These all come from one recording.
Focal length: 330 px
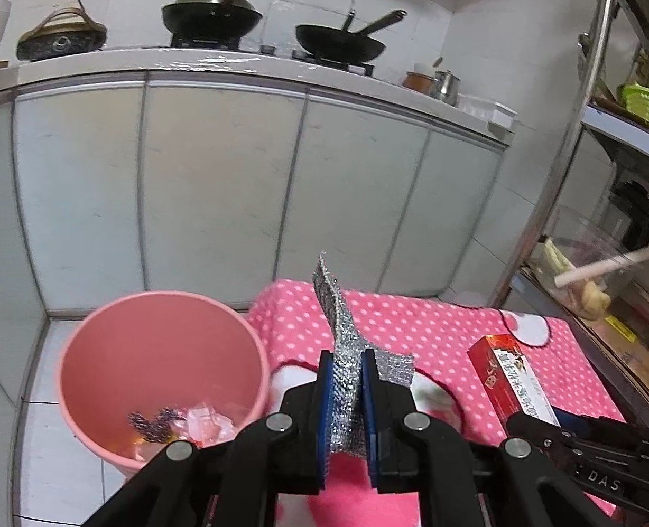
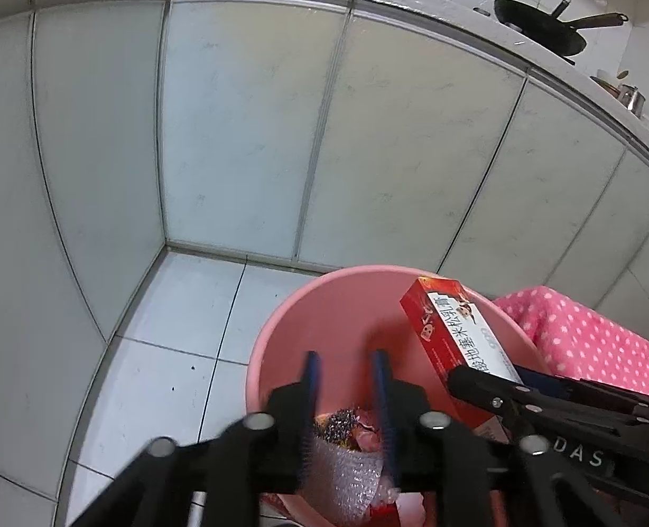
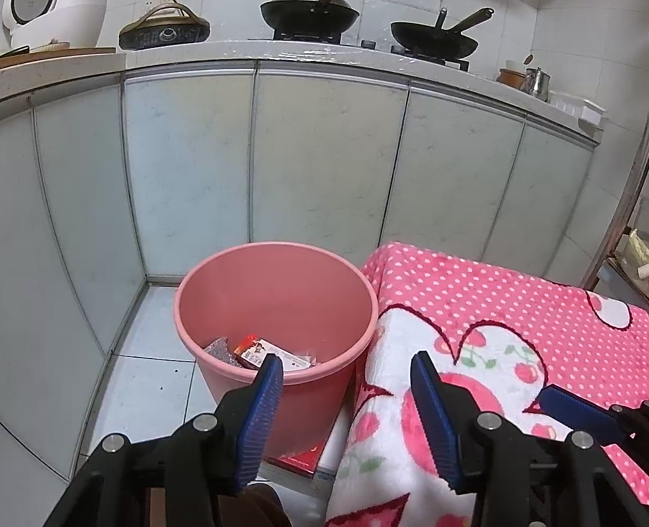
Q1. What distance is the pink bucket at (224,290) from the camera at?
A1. 41.6 cm

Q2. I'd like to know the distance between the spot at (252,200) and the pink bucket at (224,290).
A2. 53.1 cm

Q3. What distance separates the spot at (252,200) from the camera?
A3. 89.7 cm

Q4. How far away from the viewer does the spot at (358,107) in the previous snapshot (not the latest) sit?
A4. 61.1 cm

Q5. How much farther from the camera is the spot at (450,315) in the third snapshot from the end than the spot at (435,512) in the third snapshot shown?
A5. 26.6 cm

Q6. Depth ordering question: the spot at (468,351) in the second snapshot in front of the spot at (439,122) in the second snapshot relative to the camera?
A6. yes

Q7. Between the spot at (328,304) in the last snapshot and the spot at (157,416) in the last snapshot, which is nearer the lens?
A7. the spot at (328,304) in the last snapshot

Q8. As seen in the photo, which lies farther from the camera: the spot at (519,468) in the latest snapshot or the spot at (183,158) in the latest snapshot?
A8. the spot at (183,158) in the latest snapshot

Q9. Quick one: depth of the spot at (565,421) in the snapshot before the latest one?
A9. 7.6 cm

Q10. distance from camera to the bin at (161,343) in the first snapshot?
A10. 36.8 cm

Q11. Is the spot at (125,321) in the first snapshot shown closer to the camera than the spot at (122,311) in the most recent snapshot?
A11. yes

